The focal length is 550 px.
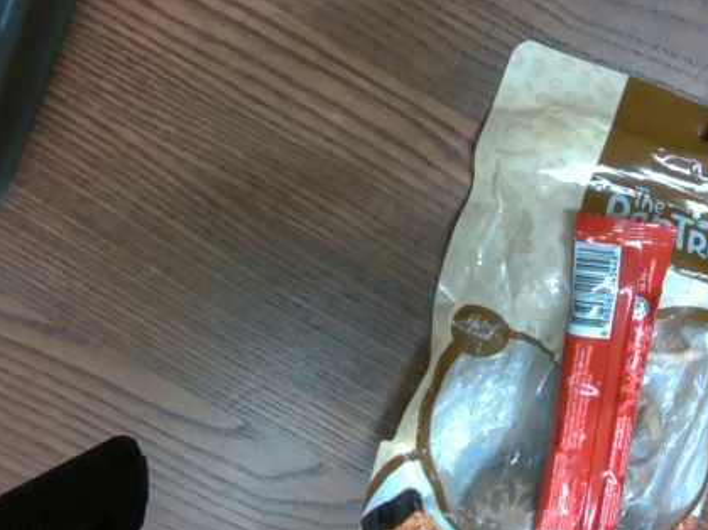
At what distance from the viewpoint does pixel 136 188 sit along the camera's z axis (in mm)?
238

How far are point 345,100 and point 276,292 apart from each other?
0.083 m

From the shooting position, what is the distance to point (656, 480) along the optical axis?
0.198m

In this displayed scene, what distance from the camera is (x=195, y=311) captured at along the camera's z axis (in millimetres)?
245

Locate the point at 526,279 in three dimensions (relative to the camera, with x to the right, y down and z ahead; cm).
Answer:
(6.4, 0.5, 19.7)

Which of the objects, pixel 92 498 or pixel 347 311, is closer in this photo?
pixel 92 498

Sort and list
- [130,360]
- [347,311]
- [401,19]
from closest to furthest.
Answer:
[401,19] → [347,311] → [130,360]

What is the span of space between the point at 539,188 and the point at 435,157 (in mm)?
44

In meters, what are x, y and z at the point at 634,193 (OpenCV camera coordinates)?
(0.099, -0.026, 0.183)

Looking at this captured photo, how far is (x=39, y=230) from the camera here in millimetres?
250

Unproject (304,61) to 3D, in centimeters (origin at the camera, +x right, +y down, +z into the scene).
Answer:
(-1.8, -7.8, 21.5)

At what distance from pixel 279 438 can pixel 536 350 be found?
0.121 metres

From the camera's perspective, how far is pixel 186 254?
0.240 metres

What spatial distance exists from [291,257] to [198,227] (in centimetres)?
4.0

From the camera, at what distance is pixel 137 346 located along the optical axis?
254 millimetres

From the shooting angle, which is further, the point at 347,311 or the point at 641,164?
the point at 347,311

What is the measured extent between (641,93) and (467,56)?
0.066 metres

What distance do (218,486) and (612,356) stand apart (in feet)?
0.611

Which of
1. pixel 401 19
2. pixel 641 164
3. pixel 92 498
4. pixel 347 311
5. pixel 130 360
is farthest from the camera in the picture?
pixel 130 360

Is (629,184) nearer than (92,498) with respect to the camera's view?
No

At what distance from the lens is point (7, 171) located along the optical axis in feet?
0.781

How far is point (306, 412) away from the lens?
0.246m

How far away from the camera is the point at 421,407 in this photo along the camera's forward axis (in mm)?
221
